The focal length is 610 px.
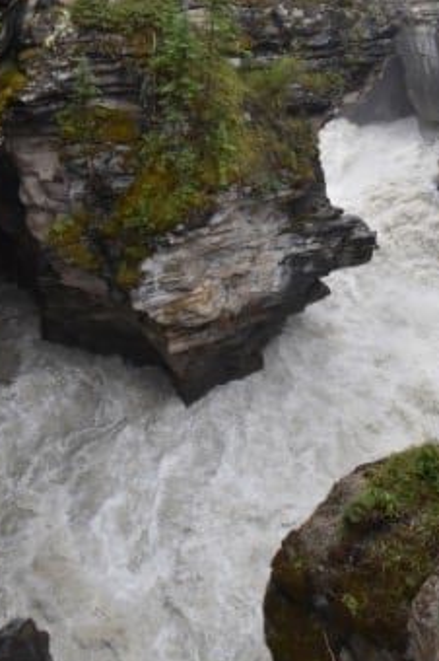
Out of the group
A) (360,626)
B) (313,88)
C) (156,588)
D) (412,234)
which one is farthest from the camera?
(412,234)

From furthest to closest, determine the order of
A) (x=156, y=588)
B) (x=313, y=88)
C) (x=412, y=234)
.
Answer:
1. (x=412, y=234)
2. (x=313, y=88)
3. (x=156, y=588)

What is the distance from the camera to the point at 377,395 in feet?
61.1

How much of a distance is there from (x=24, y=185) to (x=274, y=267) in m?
7.28

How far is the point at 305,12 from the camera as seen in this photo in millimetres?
18194

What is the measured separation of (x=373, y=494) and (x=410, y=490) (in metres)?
0.47

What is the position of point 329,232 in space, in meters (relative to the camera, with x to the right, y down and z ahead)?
(3.20, -2.97, 17.79)

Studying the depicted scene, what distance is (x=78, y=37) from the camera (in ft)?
47.7

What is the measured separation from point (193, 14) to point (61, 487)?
44.1ft

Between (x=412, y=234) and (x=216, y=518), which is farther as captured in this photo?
(x=412, y=234)

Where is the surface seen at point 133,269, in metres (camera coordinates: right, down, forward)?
(-2.19, -1.60, 15.11)

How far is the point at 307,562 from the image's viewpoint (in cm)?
817

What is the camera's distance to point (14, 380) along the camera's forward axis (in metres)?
17.7

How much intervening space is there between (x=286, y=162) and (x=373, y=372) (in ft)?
23.0

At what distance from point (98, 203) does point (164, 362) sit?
4.83m

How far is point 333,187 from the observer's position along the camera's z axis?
99.2ft

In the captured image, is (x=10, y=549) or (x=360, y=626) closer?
(x=360, y=626)

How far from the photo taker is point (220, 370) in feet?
58.5

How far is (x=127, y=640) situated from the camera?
1366 cm

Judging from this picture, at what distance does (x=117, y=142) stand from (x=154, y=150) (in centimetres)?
100

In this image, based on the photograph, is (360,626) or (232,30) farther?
(232,30)

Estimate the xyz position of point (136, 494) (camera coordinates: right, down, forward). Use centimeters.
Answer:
(-205, 379, 1584)

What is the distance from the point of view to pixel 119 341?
1798cm
